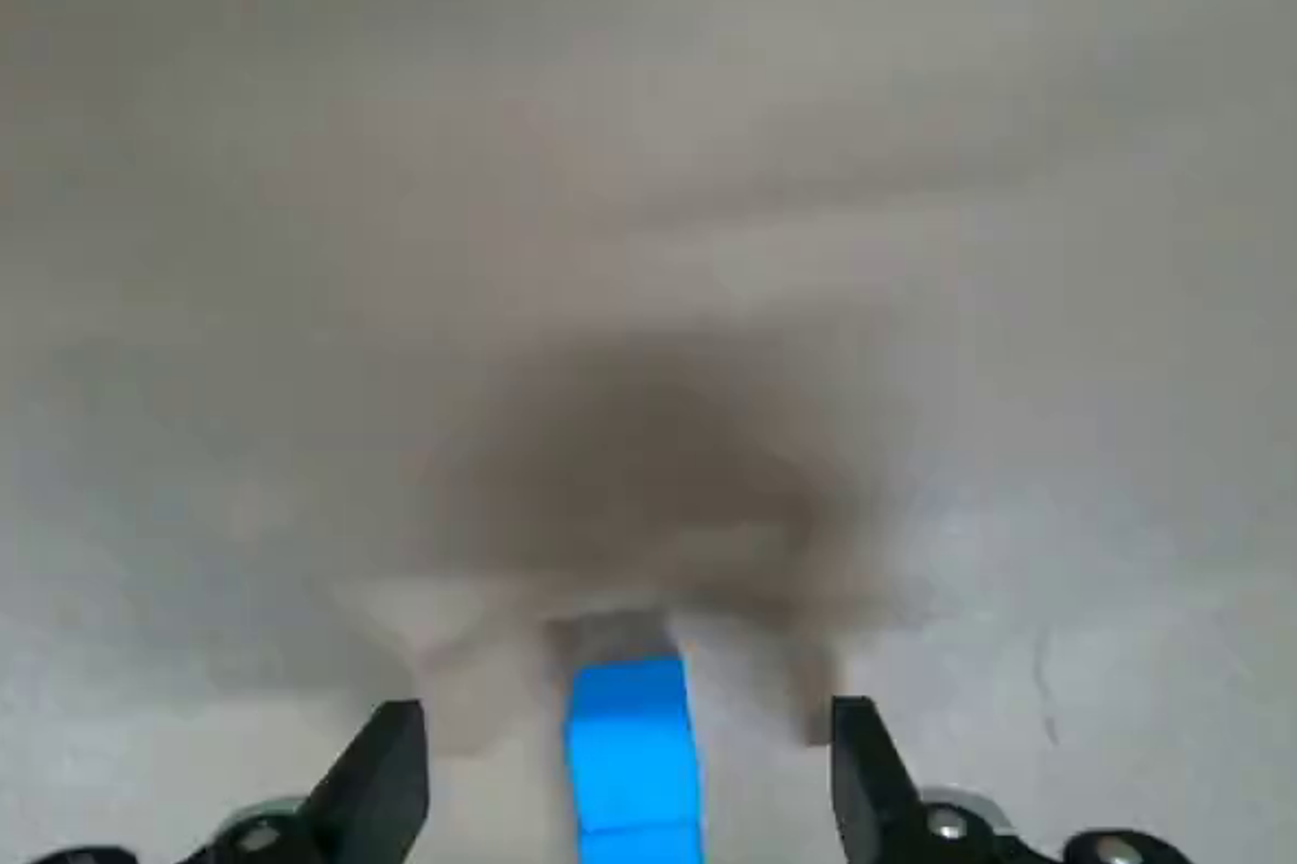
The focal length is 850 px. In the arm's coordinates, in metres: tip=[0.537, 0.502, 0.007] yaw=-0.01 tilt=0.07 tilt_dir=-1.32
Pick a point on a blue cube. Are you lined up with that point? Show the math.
Blue cube: pixel (628, 764)
Going straight down, the gripper lands at: (634, 715)
Gap right in the image ≈ 0.000 m
Gap up in the image ≈ 0.003 m
Image right, in the arm's axes = (cos(yaw), sin(yaw)) = (cos(-0.01), sin(-0.01)) = (1.000, -0.010)
Image up, in the arm's axes = (-sin(yaw), cos(yaw)) = (0.010, 1.000)
Move = gap right * image right + gap up * image up = 0.000 * (1.000, -0.010) + 0.003 * (0.010, 1.000) = (0.000, 0.003) m
Target = tip + move = (0.537, 0.502) + (0.000, 0.003) = (0.537, 0.505) m
Distance to move = sqrt(0.000^2 + 0.003^2) = 0.003 m
Lined up (within 0.02 m)? 0.003 < 0.02, so yes
